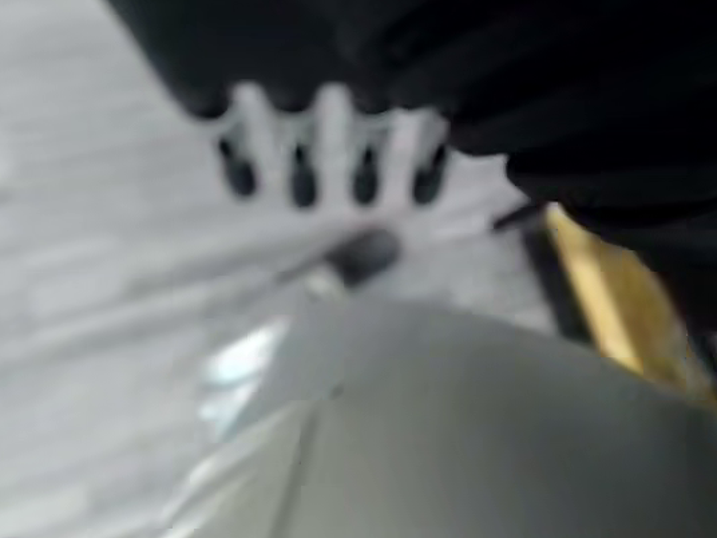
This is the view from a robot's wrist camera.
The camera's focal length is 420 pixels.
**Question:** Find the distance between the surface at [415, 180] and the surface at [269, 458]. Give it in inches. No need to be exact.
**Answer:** 4 in

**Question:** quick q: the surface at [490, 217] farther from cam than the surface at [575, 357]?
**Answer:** yes

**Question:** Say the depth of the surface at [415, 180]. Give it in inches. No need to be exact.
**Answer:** The camera is 6 in from the surface at [415, 180].

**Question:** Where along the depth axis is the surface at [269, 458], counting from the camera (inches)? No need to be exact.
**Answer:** 6 in from the camera.

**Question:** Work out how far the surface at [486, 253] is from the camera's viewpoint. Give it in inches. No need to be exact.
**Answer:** About 23 in from the camera.

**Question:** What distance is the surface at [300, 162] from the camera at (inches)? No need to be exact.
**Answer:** That's 6 in.

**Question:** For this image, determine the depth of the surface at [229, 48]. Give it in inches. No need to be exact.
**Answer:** The surface at [229, 48] sits about 3 in away.

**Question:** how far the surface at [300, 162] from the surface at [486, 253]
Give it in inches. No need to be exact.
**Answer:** Estimated: 19 in.

